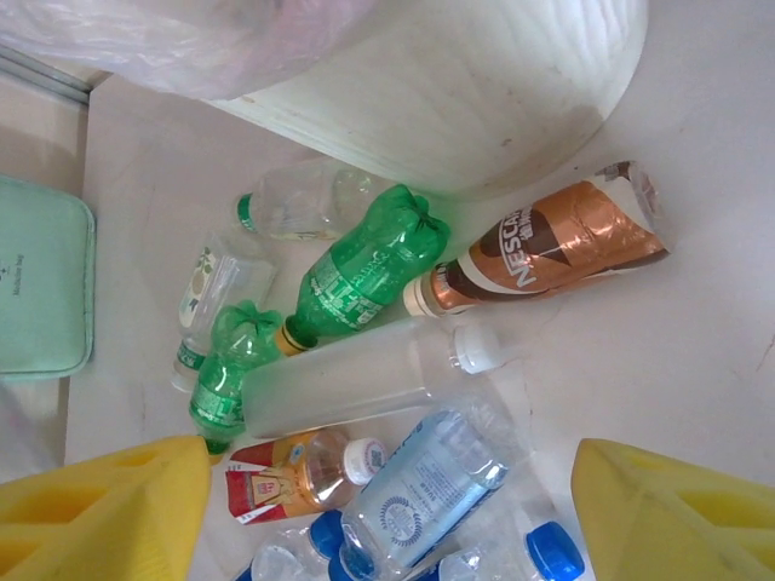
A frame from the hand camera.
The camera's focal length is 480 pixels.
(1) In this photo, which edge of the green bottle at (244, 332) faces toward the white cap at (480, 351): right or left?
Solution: right
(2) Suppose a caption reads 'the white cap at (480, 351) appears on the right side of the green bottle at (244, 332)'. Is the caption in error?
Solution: no
